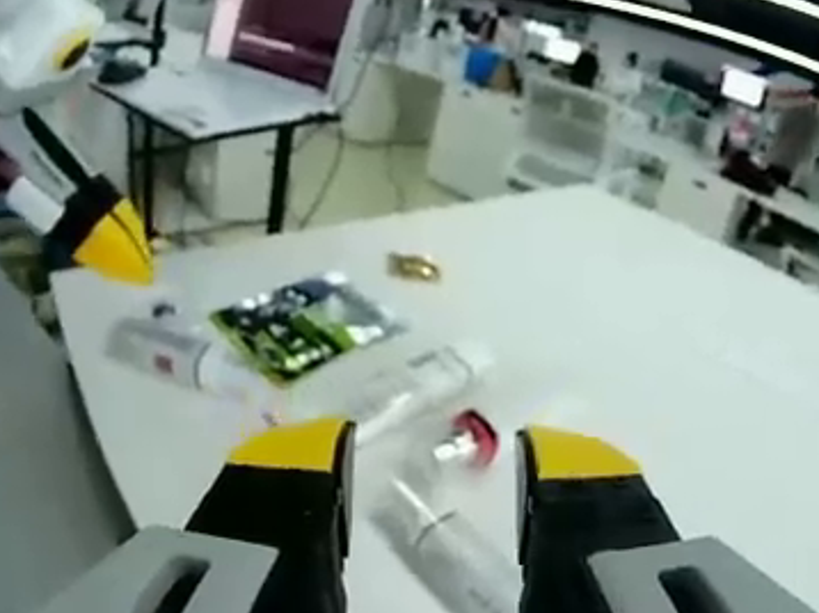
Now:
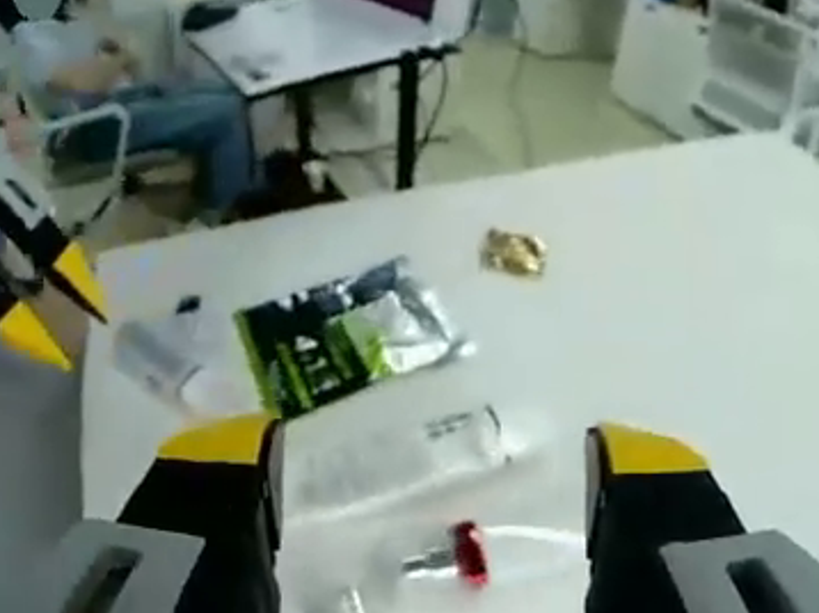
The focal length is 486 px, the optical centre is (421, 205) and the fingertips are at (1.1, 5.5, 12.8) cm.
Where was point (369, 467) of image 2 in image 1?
[376, 393]
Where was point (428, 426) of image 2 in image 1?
[408, 362]
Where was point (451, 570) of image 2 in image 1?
[471, 446]
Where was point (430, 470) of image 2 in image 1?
[423, 387]
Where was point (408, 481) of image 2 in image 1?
[410, 398]
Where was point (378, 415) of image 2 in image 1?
[362, 365]
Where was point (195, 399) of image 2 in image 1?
[213, 368]
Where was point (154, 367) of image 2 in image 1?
[166, 347]
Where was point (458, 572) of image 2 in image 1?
[476, 446]
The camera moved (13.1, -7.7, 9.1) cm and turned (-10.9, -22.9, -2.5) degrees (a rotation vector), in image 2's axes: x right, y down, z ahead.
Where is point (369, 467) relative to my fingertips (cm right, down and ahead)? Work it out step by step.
In image 1: (376, 393)
Lens distortion: noticeable, but triangulation still works here
Corrected for the turn = (376, 393) rotated by (10.9, 22.9, 2.5) degrees = (567, 299)
Shift in x = 567 − 369 = 198 px
Pixels from centre = 567 − 421 = 146 px
Depth = (focal length × move right − pixels from centre × move ahead) ÷ shift = (486 × 13.1 − 146 × 9.1) ÷ 198 = (6366.6 − 1328.6) ÷ 198 = 5038 ÷ 198 = 25.4 cm
Right of the camera ≈ -3.1 cm
Down from the camera ≈ 15.4 cm
Offset = (right, down, depth) − fingertips = (-3.1, 15.4, 25.4) − (1.1, 5.5, 12.8) = (-4.2, 9.9, 12.6) cm
Is that point where the fingertips would close? no
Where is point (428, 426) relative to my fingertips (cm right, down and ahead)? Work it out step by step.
In image 1: (408, 362)
Lens distortion: noticeable, but triangulation still works here
Corrected for the turn = (408, 362) rotated by (10.9, 22.9, 2.5) degrees = (603, 274)
Shift in x = 603 − 428 = 175 px
Pixels from centre = 603 − 421 = 182 px
Depth = (focal length × move right − pixels from centre × move ahead) ÷ shift = (486 × 13.1 − 182 × 9.1) ÷ 175 = (6366.6 − 1656.2) ÷ 175 = 4710.4 ÷ 175 = 26.9 cm
Right of the camera ≈ 0.4 cm
Down from the camera ≈ 13.2 cm
Offset = (right, down, depth) − fingertips = (0.4, 13.2, 26.9) − (1.1, 5.5, 12.8) = (-0.7, 7.7, 14.1) cm
Is that point where the fingertips would close? no
